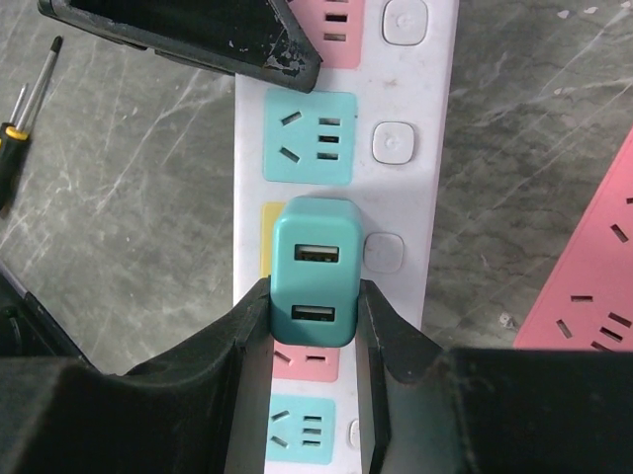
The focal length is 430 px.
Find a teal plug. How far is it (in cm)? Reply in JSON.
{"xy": [318, 234], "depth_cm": 12.9}
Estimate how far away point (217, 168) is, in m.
0.296
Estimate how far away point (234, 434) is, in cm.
7.5
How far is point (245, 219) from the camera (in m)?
0.168
